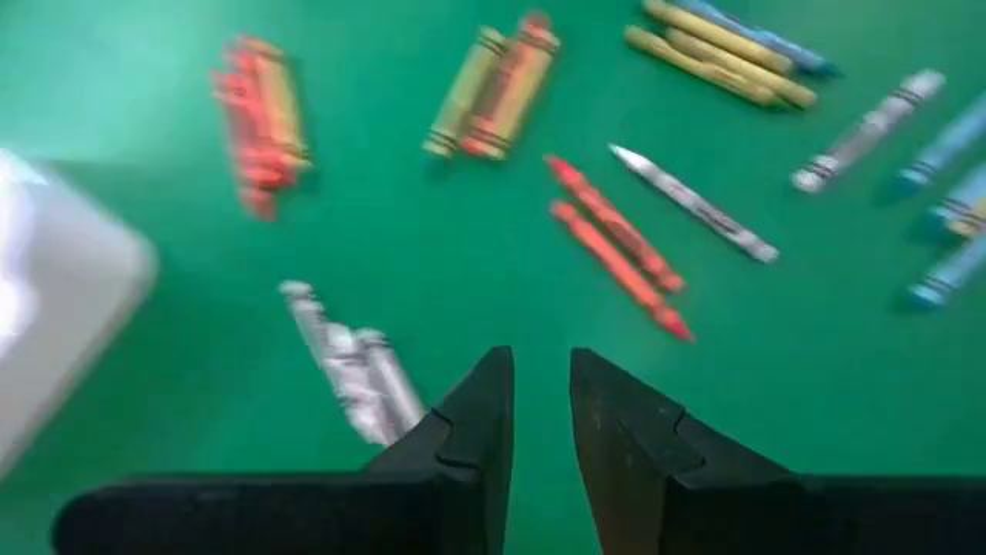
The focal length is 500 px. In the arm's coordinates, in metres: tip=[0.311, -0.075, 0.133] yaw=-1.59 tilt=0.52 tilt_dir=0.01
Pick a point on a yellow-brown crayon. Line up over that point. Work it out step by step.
Yellow-brown crayon: pixel (487, 51)
Spot straight below the gripper: (522, 369)
Offset right in the picture ≈ -0.018 m
Offset up in the picture ≈ 0.173 m
Picture right, in the arm's axes = (cos(yaw), sin(yaw)) = (cos(-1.59), sin(-1.59)) = (-0.019, -1.000)
Picture up, in the arm's axes = (-sin(yaw), cos(yaw)) = (1.000, -0.019)
Move = offset right × picture right + offset up × picture up = -0.018 × (-0.019, -1.000) + 0.173 × (1.000, -0.019) = (0.173, 0.015) m
Goal = tip + move = (0.311, -0.075) + (0.173, 0.015) = (0.484, -0.060) m
Distance to move = √(0.173² + 0.015²) = 0.174 m
Lined up before the move (within 0.02 m)? 0.174 ≥ 0.02, so no
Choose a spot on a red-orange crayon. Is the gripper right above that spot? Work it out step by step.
Red-orange crayon: pixel (590, 238)
Spot straight below the gripper: (522, 369)
Offset right in the picture ≈ 0.035 m
Offset up in the picture ≈ 0.066 m
Picture right, in the arm's axes = (cos(yaw), sin(yaw)) = (cos(-1.59), sin(-1.59)) = (-0.019, -1.000)
Picture up, in the arm's axes = (-sin(yaw), cos(yaw)) = (1.000, -0.019)
Move = offset right × picture right + offset up × picture up = 0.035 × (-0.019, -1.000) + 0.066 × (1.000, -0.019) = (0.065, -0.036) m
Goal = tip + move = (0.311, -0.075) + (0.065, -0.036) = (0.376, -0.111) m
Distance to move = √(0.065² + (-0.036)²) = 0.074 m
Lined up (within 0.02 m)? 0.074 ≥ 0.02, so no
